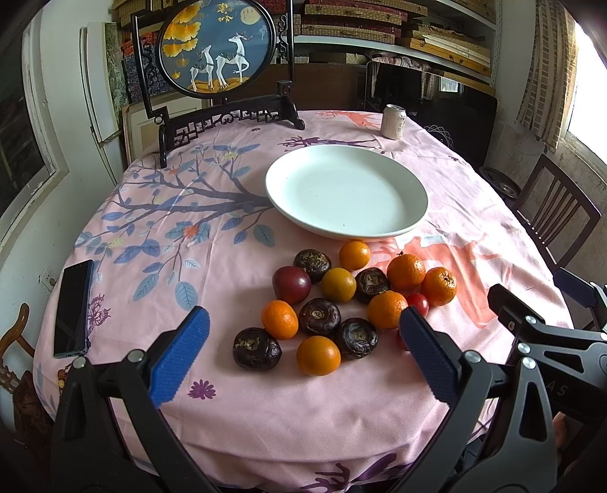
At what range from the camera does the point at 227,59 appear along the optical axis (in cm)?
42.5

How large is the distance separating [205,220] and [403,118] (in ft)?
1.777

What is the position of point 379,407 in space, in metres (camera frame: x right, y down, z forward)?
(0.068, 0.148, 0.160)

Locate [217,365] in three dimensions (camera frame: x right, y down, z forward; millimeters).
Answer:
(-81, 118, 189)

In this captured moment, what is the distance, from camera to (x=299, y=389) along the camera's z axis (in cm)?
17.6

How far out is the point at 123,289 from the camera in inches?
9.33

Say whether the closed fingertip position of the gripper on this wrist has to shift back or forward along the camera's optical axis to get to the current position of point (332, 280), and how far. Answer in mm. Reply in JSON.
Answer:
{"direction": "forward", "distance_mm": 99}

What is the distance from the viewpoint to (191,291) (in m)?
0.245

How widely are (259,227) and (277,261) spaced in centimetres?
6.7

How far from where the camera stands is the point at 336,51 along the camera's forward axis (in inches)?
40.52

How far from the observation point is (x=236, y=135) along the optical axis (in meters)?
0.554

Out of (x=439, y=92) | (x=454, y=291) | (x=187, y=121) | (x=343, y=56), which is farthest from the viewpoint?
(x=439, y=92)

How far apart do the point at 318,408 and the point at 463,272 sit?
0.251m

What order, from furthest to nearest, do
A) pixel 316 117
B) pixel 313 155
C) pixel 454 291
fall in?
pixel 316 117 → pixel 313 155 → pixel 454 291

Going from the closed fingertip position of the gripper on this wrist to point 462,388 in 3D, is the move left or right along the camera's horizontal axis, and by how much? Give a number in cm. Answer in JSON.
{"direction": "right", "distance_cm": 5.3}

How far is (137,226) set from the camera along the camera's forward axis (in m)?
0.323

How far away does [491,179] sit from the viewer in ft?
3.422

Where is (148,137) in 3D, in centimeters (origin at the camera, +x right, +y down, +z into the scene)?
(-96.0, -64.0, 111.0)

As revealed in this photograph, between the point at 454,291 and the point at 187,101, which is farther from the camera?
the point at 187,101

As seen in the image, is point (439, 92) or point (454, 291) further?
point (439, 92)

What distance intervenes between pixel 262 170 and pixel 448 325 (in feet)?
1.281

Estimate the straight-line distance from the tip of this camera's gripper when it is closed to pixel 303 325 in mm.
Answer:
90

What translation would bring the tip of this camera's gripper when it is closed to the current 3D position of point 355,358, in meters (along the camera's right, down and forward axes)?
(0.048, 0.073, 0.059)

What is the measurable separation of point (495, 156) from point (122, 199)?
6.418 feet

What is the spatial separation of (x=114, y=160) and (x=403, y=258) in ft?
5.474

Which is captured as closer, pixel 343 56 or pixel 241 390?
pixel 241 390

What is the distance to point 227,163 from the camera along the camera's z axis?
44.9 cm
